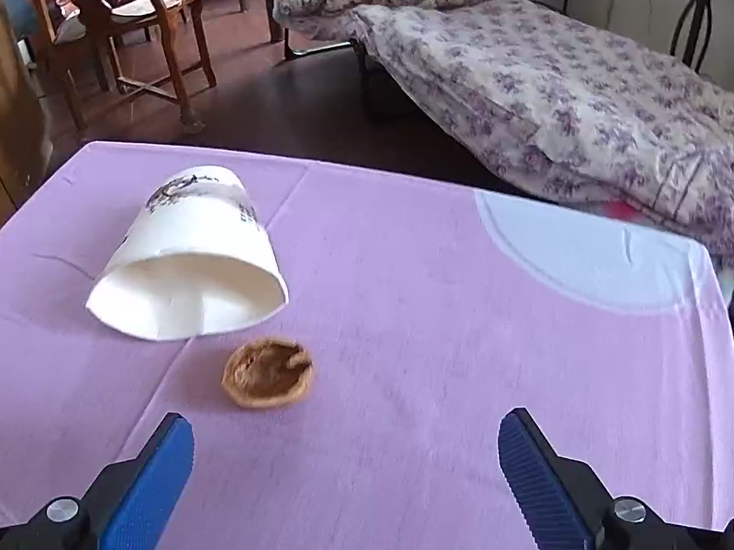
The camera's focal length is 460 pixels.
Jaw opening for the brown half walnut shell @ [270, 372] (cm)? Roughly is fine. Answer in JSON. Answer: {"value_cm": 3}
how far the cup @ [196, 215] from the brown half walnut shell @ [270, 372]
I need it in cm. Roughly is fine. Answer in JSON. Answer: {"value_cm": 8}
